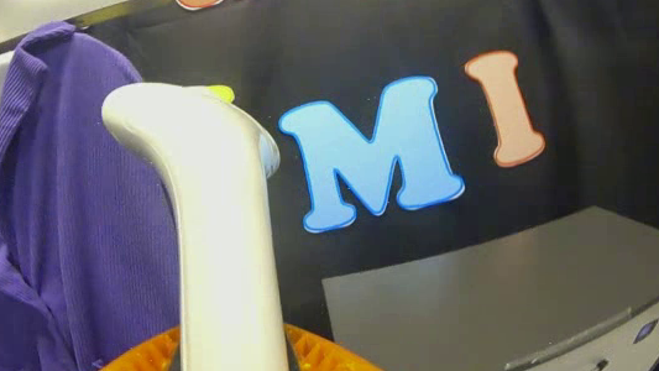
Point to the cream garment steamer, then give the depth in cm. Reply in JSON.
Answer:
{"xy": [221, 285], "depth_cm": 11.2}

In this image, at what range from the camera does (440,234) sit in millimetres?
885

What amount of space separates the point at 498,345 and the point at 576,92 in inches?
33.03

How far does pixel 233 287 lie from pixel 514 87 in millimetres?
983

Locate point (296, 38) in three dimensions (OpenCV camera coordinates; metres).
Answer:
(-0.062, -0.362, 0.824)

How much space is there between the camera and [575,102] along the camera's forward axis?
913 mm

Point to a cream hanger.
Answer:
[24,6]

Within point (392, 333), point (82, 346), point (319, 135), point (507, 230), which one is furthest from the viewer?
point (507, 230)

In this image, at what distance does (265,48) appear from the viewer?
2.675 feet

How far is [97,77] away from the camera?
0.919ft

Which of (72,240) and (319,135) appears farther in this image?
(319,135)

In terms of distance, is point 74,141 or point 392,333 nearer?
point 74,141

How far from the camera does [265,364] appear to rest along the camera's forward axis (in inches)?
3.99

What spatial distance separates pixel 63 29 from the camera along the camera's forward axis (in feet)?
0.882

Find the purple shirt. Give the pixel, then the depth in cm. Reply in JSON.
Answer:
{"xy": [73, 210], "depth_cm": 27.2}

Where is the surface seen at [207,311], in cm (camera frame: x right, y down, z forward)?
(-3.3, 4.2, 10.8)

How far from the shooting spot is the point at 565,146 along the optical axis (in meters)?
0.938

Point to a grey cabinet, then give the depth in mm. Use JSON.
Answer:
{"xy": [518, 311], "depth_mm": 439}

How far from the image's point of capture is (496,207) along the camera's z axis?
0.907 meters

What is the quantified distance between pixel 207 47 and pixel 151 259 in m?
0.657

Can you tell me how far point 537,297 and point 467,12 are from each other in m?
0.772
